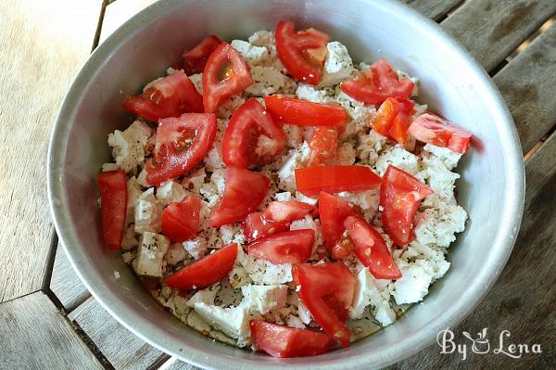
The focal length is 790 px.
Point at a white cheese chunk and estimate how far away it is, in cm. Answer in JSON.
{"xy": [130, 145], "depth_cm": 50.3}
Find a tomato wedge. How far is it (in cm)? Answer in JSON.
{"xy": [334, 179], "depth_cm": 48.6}
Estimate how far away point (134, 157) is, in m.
0.502
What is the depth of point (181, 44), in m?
0.537
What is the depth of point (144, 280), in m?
0.476
